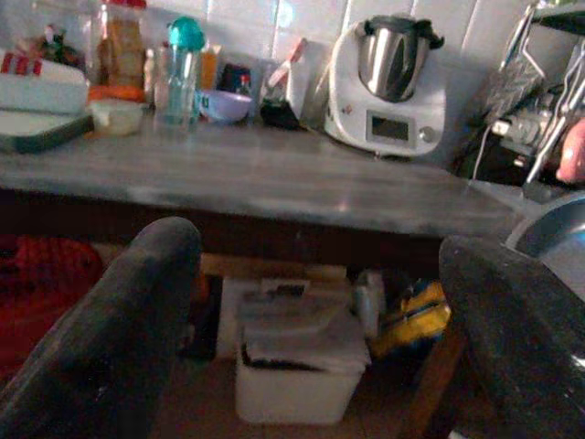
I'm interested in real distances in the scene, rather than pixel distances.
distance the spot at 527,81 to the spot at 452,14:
12.0 inches
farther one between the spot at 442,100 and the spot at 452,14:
The spot at 452,14
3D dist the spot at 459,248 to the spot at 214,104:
32.2 inches
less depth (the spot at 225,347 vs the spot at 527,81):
The spot at 527,81
